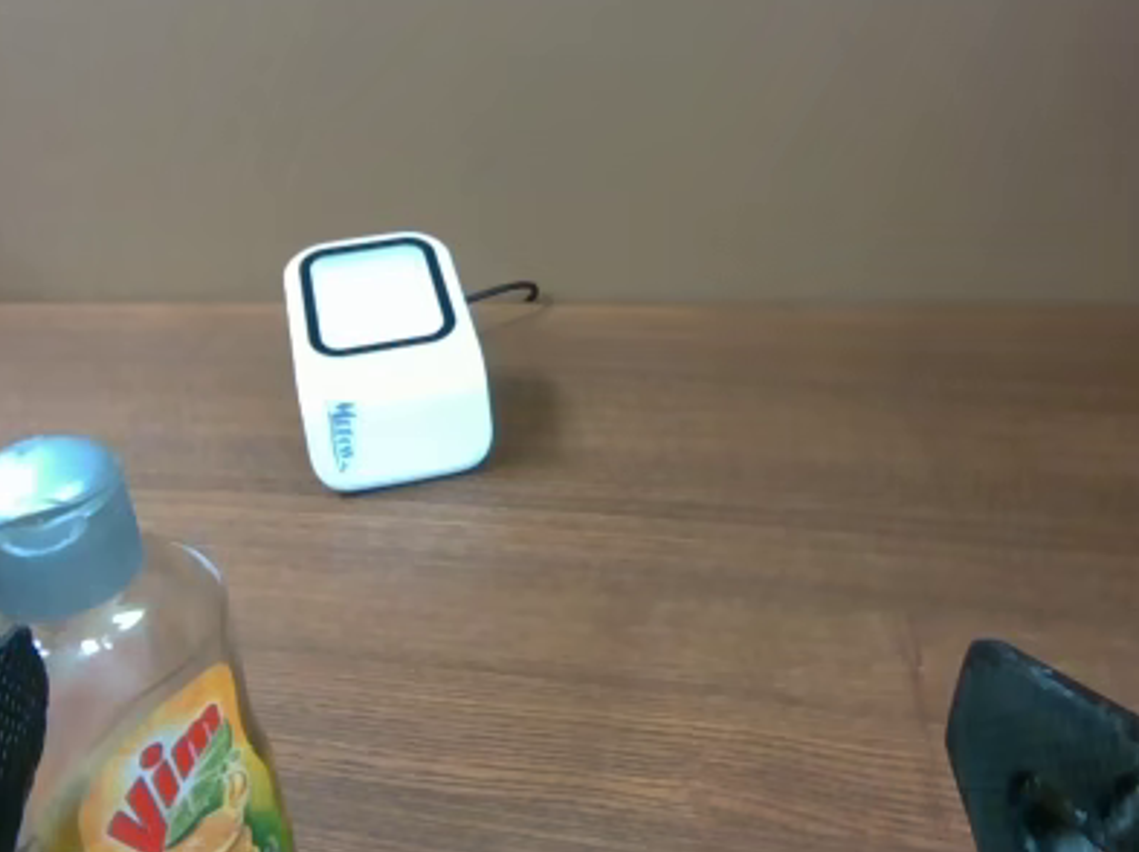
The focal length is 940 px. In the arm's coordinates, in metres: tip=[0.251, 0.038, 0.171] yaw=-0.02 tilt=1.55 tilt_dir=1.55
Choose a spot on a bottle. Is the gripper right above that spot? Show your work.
Bottle: pixel (155, 778)
Going straight down, the gripper lands: below the image
Offset right in the image ≈ -0.075 m
Offset up in the image ≈ 0.062 m
Image right, in the arm's axes = (cos(yaw), sin(yaw)) = (cos(-0.02), sin(-0.02)) = (1.000, -0.020)
Image up, in the arm's axes = (-sin(yaw), cos(yaw)) = (0.020, 1.000)
Move = offset right × image right + offset up × image up = -0.075 × (1.000, -0.020) + 0.062 × (0.020, 1.000) = (-0.074, 0.064) m
Target = tip + move = (0.251, 0.038) + (-0.074, 0.064) = (0.177, 0.102) m
Length of the move = √((-0.074)² + 0.064²) = 0.098 m
Lined up (within 0.02 m)? 0.098 ≥ 0.02, so no
